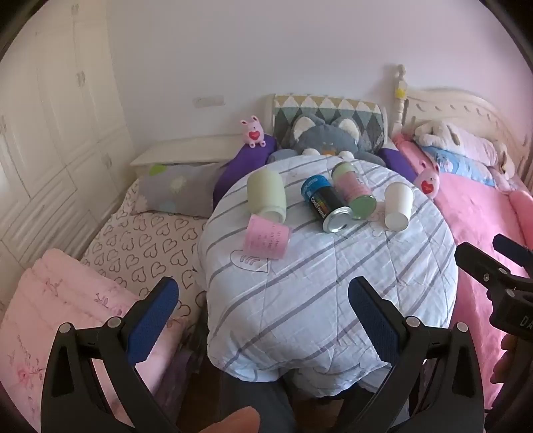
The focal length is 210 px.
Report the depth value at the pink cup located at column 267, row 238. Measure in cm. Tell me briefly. I'd say 31.1 centimeters.
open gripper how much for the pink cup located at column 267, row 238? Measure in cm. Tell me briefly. Maybe 6.7 centimeters.
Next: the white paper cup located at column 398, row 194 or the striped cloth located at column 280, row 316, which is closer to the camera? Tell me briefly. The striped cloth sits closer.
